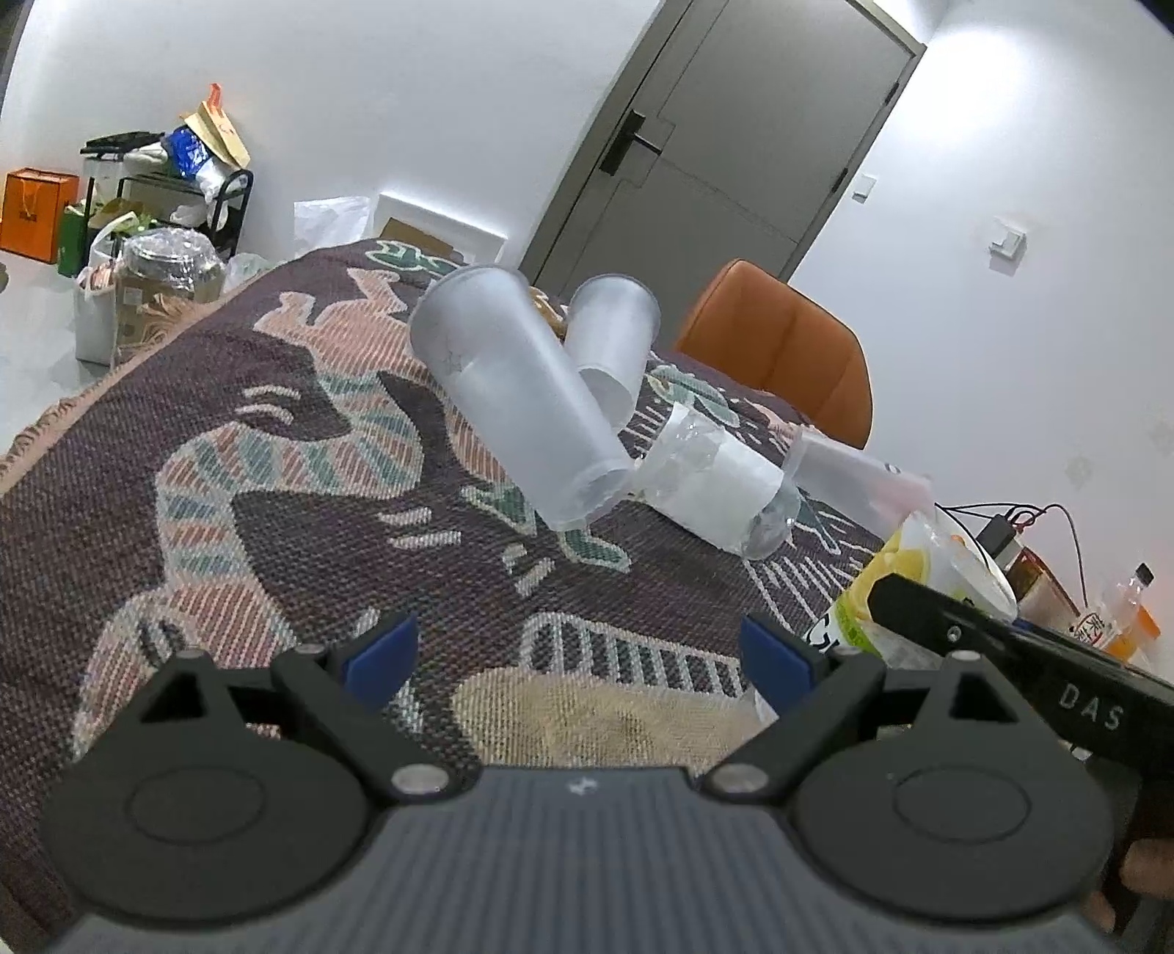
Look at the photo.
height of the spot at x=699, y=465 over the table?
Approximately 1.8 inches
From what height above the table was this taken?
Approximately 6.7 inches
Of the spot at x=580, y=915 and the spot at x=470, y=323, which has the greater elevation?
The spot at x=580, y=915
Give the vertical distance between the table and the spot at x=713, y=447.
Approximately 2.2 inches
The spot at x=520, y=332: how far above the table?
Approximately 2.6 inches
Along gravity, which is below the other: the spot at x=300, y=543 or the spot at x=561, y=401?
The spot at x=300, y=543
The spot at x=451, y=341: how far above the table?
Approximately 1.8 inches
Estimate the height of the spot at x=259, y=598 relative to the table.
Approximately 0.0 inches
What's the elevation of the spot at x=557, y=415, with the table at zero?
Approximately 2.0 inches
